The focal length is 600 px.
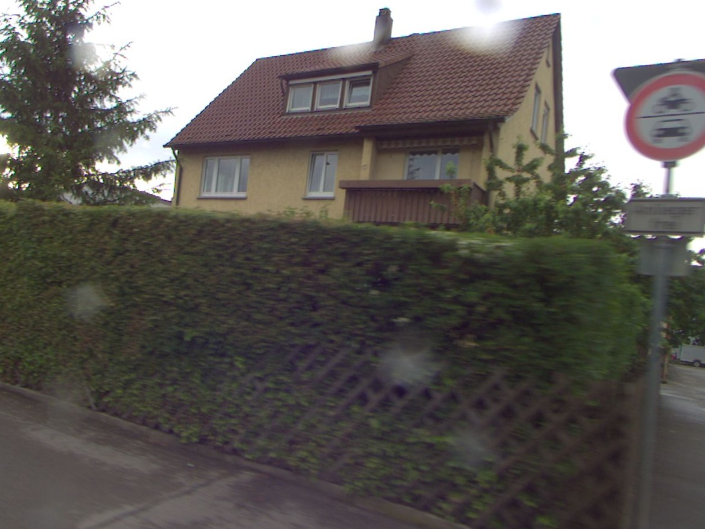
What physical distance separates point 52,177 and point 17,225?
4.87 metres

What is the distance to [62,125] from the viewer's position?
39.3 feet

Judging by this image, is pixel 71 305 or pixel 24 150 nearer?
pixel 71 305

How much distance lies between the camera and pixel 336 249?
14.8ft

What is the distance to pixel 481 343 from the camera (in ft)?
13.6

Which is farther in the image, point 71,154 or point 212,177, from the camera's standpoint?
point 212,177

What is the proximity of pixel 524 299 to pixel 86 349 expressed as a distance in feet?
13.2

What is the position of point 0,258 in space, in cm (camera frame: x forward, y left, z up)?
(627, 394, 8)

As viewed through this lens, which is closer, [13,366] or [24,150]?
[13,366]

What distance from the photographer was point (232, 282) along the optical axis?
4.81 metres

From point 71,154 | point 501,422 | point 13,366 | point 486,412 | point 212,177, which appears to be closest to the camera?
point 501,422

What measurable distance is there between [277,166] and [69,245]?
579 inches

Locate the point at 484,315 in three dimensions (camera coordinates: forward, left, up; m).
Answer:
(4.01, -0.84, -0.32)

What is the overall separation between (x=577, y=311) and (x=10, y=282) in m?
5.61

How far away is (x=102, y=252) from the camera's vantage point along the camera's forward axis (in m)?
5.47

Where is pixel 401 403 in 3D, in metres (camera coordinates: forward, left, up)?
(4.19, -0.34, -0.93)

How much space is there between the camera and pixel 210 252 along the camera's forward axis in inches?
194

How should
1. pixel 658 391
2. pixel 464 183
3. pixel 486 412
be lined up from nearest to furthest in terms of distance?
pixel 658 391 < pixel 486 412 < pixel 464 183

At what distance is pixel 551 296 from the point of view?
424cm

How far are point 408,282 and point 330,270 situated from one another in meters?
0.62

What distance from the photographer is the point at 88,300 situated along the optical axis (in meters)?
5.56

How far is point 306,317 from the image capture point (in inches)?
178

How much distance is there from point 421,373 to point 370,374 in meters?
0.36
